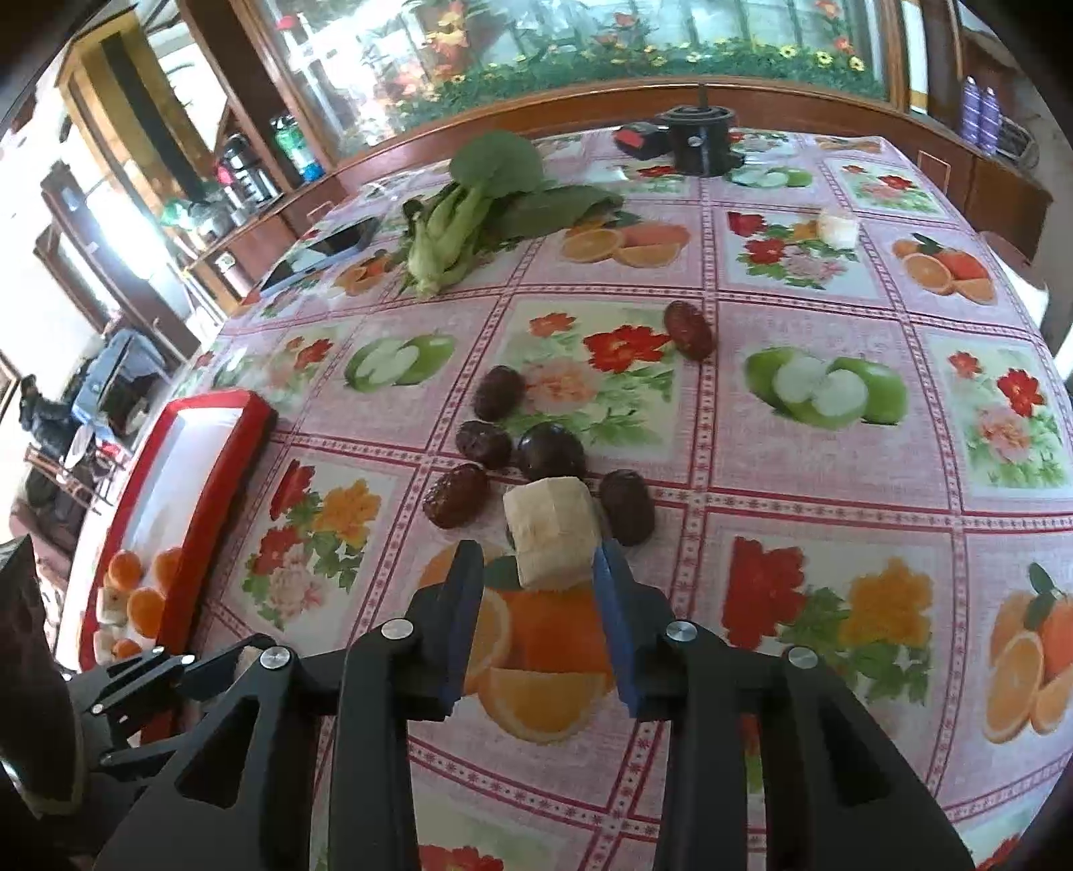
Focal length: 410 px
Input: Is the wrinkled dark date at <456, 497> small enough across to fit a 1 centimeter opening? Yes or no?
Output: No
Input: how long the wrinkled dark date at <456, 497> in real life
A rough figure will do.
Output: 3 centimeters
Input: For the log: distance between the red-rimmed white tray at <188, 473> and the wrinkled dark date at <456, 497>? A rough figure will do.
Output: 29 centimeters
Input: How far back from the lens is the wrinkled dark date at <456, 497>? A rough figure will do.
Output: 16 centimeters
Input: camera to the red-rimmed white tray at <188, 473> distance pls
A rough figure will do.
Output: 26 centimeters
